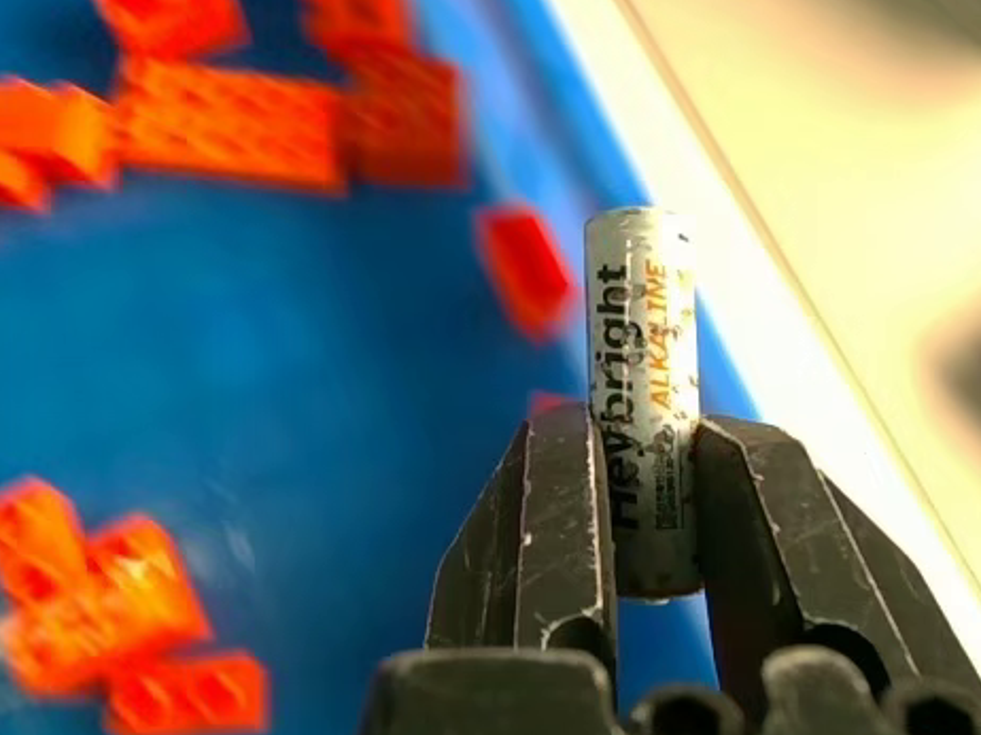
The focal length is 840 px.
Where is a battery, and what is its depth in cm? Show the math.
Location: (640, 249)
Edges: (638, 208), (650, 599)
Size in pixels = √((650 - 638)² + (599 - 208)²) = 391 px
Physical size ≈ 5.1 cm
Depth = focal length × physical size / size in pixels = 840 × 5.1 / 391 = 11.0 cm
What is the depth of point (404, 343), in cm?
21.3
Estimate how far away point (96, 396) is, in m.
0.201
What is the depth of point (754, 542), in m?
0.077
